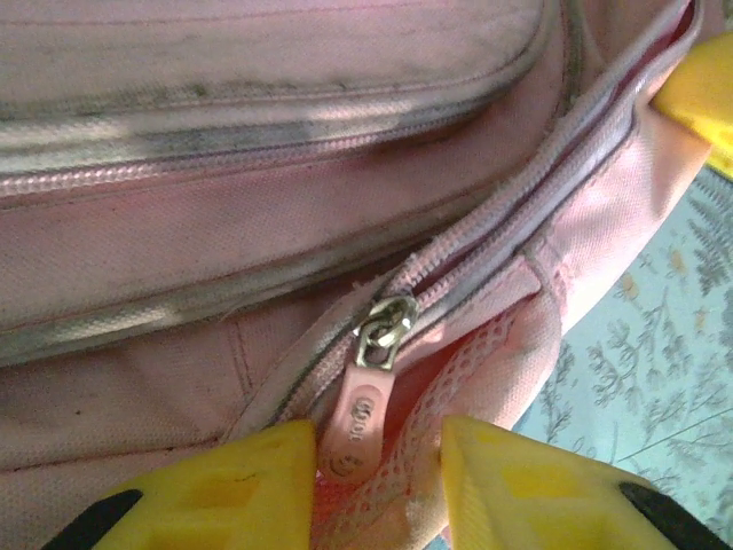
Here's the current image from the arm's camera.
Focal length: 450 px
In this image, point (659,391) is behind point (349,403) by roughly 17.5 centimetres.
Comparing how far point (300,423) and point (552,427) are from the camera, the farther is point (552,427).
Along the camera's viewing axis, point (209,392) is 11.1 centimetres out.
